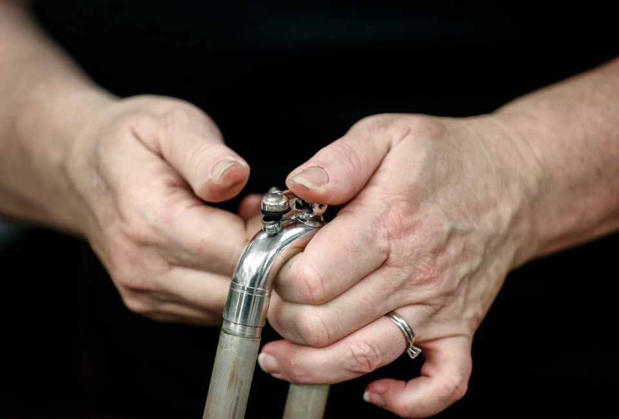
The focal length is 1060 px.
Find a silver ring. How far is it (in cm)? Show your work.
Pixel: (406, 333)
Endpoints: (393, 311), (416, 356)
Apparent size = sqrt((416 - 393)^2 + (356 - 311)^2) = 51 px
Actual size ≈ 2.0 cm
Depth = focal length * actual size / apparent size = 1060 * 2.0 / 51 = 41.6 cm
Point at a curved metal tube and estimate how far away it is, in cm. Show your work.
Pixel: (262, 274)
Endpoints: (229, 331), (297, 218)
Apparent size = sqrt((297 - 229)^2 + (331 - 218)^2) = 132 px
Actual size ≈ 4.9 cm
Depth = focal length * actual size / apparent size = 1060 * 4.9 / 132 = 39.3 cm
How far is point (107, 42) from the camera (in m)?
0.567
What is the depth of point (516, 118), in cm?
46.8
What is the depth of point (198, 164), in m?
0.427
